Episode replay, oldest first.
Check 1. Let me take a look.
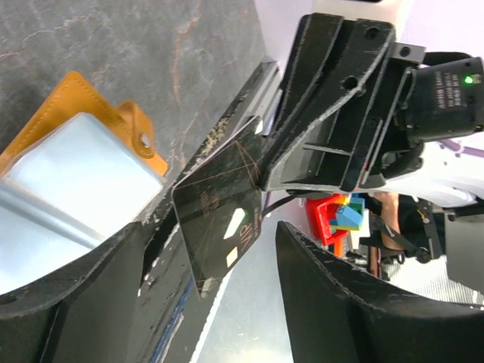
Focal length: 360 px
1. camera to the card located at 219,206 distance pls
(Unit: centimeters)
15.1
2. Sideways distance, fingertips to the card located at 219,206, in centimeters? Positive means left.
-0.4
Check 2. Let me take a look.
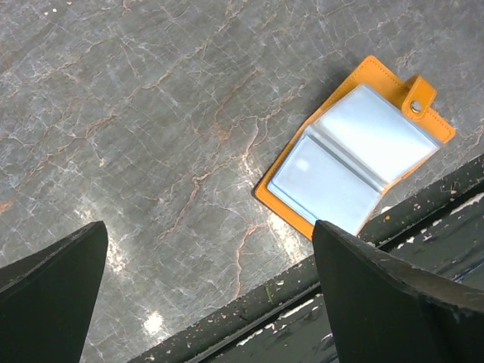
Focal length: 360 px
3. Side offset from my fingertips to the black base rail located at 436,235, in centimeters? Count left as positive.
-22.0
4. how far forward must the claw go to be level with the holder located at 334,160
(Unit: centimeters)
14.1
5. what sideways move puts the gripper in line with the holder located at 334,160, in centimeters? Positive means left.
-11.0
